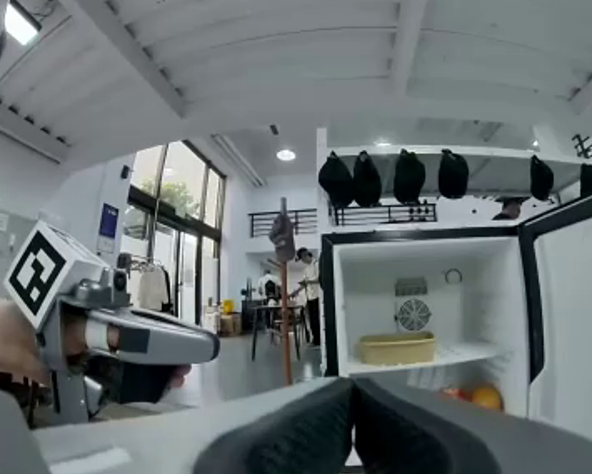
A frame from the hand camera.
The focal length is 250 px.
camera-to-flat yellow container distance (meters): 0.45
